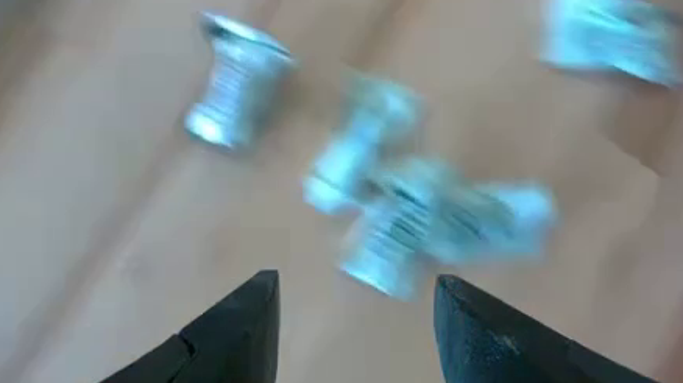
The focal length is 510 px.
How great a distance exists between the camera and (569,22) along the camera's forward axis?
22.9cm

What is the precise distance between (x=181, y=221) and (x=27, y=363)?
8.0cm

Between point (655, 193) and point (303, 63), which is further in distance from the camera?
point (655, 193)

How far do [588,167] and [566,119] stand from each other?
0.02 m

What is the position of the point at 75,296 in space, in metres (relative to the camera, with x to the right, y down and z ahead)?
(-0.104, 0.041, 0.189)

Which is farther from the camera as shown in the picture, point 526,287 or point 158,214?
point 526,287

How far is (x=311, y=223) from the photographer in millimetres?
206

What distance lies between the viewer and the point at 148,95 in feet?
0.65

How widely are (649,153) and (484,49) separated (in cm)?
8.9

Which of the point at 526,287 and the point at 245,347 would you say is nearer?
the point at 245,347

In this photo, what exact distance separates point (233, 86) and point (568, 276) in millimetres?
163

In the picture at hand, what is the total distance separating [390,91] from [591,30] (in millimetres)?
95

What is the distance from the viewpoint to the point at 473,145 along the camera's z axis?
0.718ft

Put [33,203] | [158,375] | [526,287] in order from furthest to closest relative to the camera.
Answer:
1. [526,287]
2. [33,203]
3. [158,375]

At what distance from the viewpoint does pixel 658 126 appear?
23.3 centimetres

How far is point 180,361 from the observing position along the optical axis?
6.5cm

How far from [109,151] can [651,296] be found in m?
0.24

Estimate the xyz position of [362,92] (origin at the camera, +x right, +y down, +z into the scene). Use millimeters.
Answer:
(8, -41, 212)

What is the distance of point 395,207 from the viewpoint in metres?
0.21

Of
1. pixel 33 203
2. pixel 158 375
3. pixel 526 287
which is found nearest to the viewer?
pixel 158 375

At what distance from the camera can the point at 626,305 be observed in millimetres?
226

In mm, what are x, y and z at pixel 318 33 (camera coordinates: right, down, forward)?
(-10, -65, 211)

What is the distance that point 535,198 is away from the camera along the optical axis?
21.6 cm
